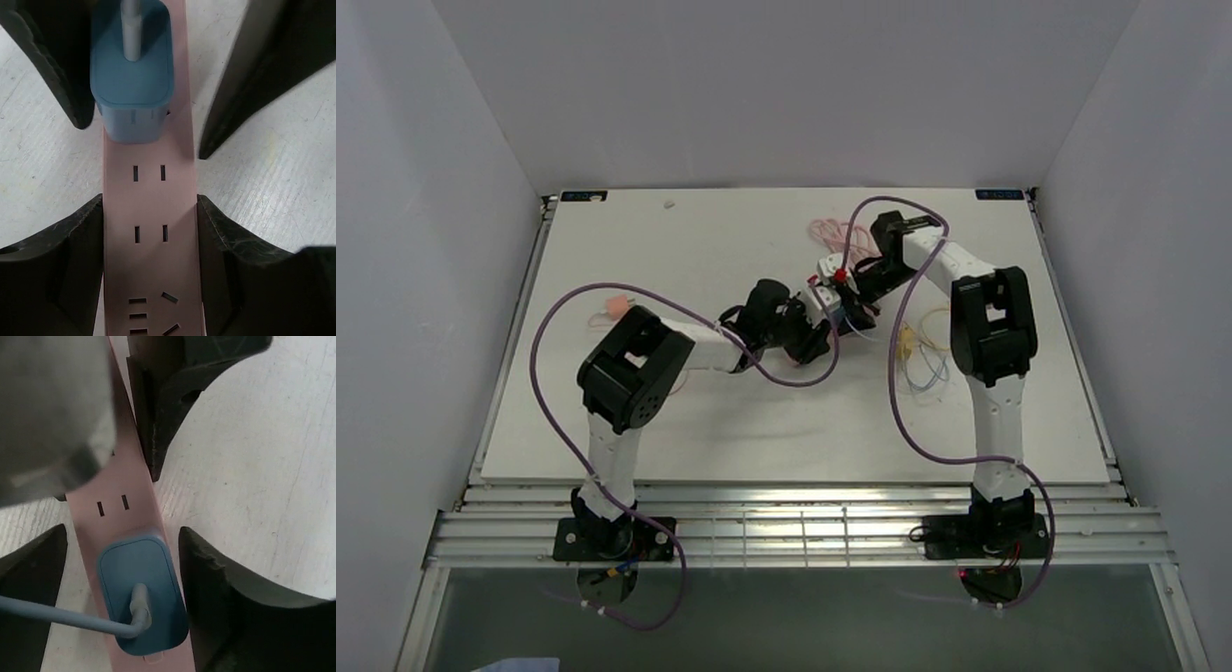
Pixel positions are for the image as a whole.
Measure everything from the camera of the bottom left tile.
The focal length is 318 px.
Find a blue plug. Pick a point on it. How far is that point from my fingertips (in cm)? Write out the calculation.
Where the fingertips would meet: at (121, 534), depth: about 14.9 cm
Blue plug: at (139, 575), depth: about 11.6 cm
Forward = object depth - fingertip depth = 11.6 - 14.9 = -3.3 cm
Right of the fingertips: about 0.8 cm
Down from the fingertips: about 1.1 cm
Straight-line distance = sqrt(forward^2 + right^2 + down^2) = sqrt((-3.3)^2 + 0.8^2 + 1.1^2) = 3.6 cm
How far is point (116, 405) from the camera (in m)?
0.160
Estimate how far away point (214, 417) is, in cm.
18.9
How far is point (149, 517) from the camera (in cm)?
15.9
